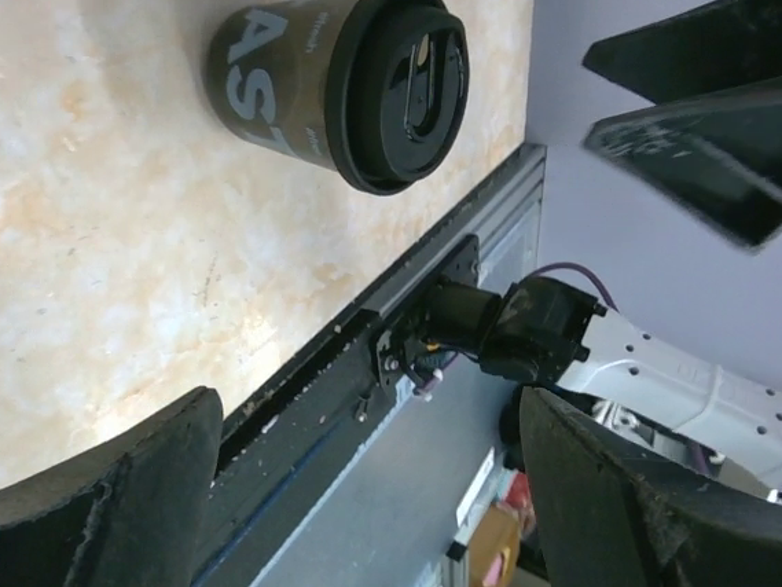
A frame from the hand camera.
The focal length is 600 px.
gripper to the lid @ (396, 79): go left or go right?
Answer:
right
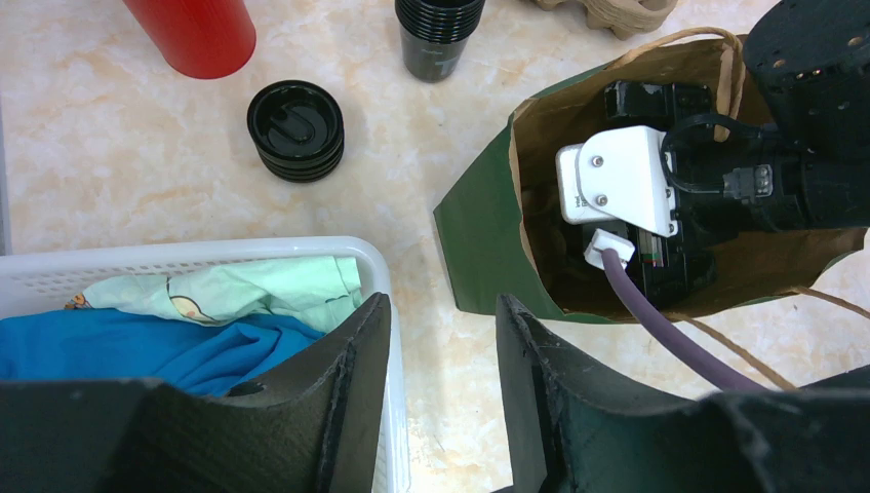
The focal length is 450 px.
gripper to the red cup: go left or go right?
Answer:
left
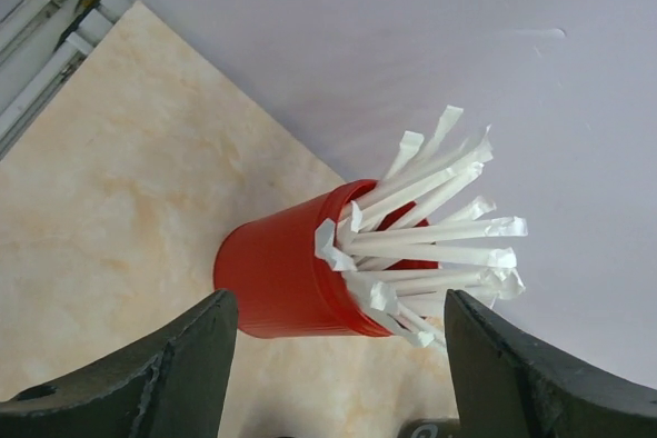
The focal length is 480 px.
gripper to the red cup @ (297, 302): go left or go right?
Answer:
left
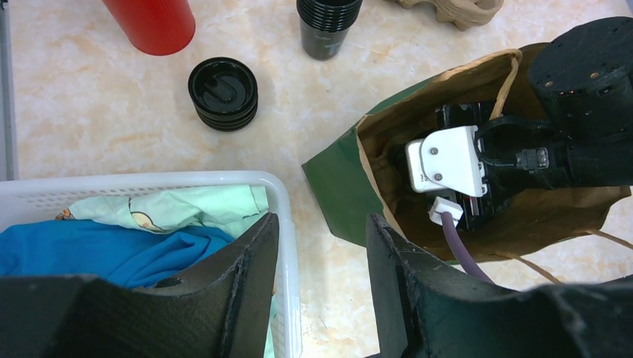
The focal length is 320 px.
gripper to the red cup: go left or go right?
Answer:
left
